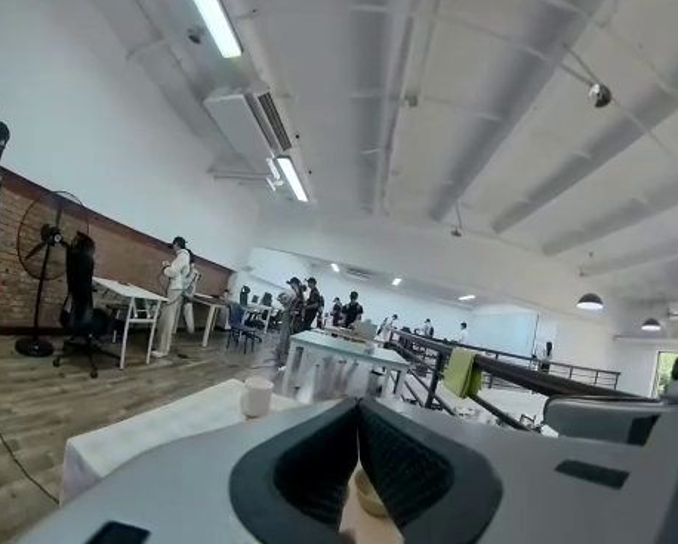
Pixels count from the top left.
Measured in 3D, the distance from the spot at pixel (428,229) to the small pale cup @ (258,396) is 4.79 meters.
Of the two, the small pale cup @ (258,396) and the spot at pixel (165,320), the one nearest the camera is the small pale cup @ (258,396).
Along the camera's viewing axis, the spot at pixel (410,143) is 2.80 meters out.
